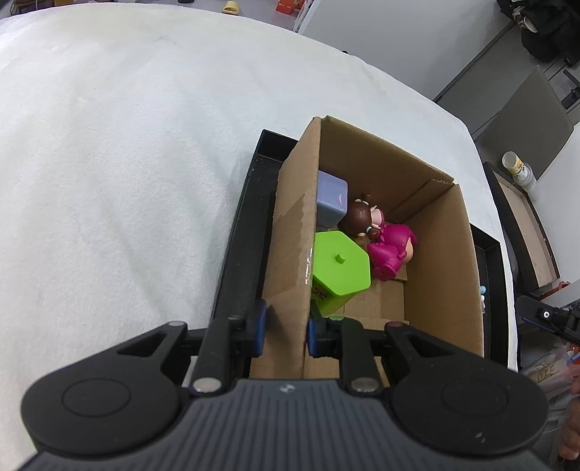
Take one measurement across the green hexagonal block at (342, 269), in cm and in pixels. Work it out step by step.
True span: about 5.4 cm
Edge pixels: (341, 307), (343, 233)
Apparent span = sqrt((343 - 341)^2 + (307 - 233)^2) = 74 px
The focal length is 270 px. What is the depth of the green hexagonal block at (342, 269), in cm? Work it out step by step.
Distance = focal length * true span / apparent span = 270 * 5.4 / 74 = 19.7 cm
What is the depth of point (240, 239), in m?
0.23
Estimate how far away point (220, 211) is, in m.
0.23
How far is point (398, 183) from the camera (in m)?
0.23
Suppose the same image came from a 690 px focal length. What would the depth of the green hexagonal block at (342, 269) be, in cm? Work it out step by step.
Distance = focal length * true span / apparent span = 690 * 5.4 / 74 = 50.4 cm
